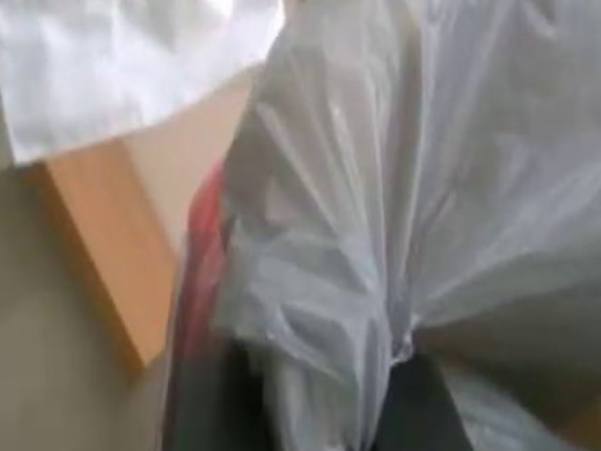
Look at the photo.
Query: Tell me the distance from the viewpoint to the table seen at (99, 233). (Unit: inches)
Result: 17.4 inches.
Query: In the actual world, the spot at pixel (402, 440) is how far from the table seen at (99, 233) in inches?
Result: 14.4 inches.
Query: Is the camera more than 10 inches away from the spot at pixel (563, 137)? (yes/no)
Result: No.
